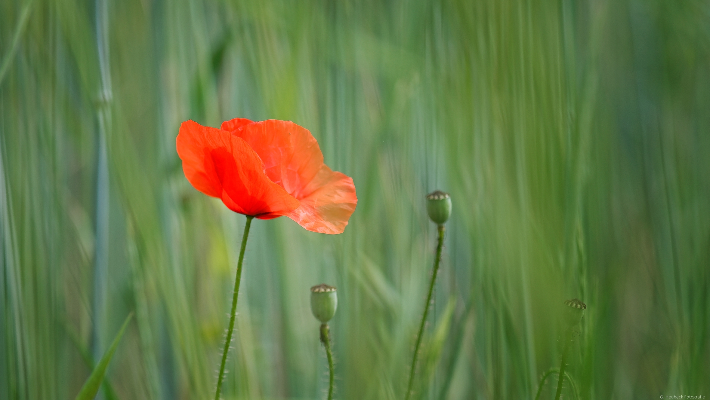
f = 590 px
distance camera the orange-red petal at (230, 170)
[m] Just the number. 0.212
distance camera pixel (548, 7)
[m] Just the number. 0.216
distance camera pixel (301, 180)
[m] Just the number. 0.234
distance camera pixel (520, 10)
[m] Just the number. 0.215
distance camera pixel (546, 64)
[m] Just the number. 0.214
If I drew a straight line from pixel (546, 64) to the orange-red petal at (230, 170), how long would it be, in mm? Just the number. 121
